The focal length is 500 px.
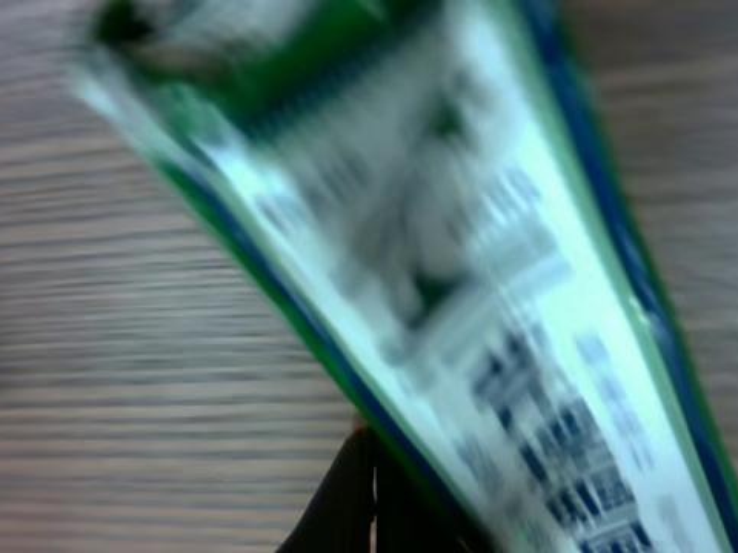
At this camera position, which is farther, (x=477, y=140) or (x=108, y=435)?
(x=108, y=435)

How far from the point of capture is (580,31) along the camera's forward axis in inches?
2.13

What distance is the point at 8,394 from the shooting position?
0.105m

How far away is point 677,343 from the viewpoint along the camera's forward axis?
0.071m

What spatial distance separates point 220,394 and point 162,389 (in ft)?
0.039

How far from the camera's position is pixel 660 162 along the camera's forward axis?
0.061 meters

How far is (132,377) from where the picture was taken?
3.78 inches

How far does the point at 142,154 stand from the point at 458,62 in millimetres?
45

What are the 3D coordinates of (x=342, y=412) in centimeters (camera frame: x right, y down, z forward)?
(-0.5, 2.5, 9.3)

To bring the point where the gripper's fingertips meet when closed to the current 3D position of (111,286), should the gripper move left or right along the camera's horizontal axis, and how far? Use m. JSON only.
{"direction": "left", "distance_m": 0.044}

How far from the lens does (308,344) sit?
3.23 inches

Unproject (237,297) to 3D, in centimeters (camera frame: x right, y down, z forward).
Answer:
(-2.1, 0.3, 8.2)

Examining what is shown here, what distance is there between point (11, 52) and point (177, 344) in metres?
0.050

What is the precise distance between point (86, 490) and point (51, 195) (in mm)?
82

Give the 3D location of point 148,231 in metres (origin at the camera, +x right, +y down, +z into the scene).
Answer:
(-0.034, -0.007, 0.077)

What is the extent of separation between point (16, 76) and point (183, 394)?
59 millimetres

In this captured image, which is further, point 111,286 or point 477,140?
point 111,286

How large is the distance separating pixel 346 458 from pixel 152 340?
4.1 centimetres

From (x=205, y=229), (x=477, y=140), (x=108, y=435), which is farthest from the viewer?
(x=108, y=435)

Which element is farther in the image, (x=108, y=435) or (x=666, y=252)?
(x=108, y=435)

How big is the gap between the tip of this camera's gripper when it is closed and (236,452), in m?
0.030

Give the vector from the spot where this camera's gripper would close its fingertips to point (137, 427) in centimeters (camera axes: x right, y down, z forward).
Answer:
(-4.9, -0.3, 1.0)

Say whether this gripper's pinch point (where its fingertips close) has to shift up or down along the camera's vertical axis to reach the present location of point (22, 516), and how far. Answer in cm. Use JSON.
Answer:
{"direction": "down", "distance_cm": 3.0}

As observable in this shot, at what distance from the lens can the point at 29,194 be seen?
76 millimetres

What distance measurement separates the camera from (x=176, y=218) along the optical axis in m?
0.075

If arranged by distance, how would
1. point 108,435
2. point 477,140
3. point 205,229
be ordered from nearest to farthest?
point 477,140, point 205,229, point 108,435

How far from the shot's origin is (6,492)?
12.8cm
